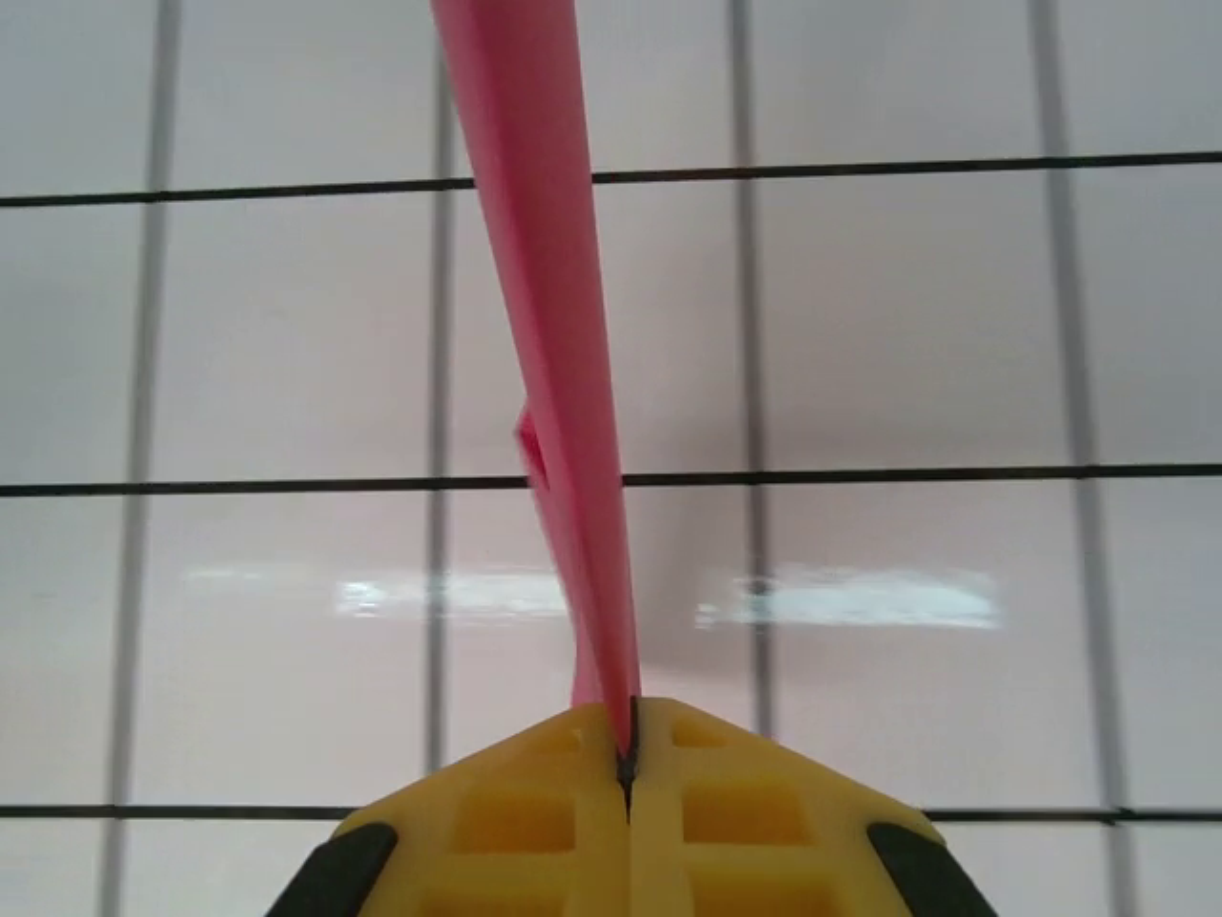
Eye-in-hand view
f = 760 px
- need width of the white tile near <281, 629>
(Unit: m)
- About 0.091m.
- distance from camera to the white tile near <281, 629>? (Unit: m)
- About 0.236m.
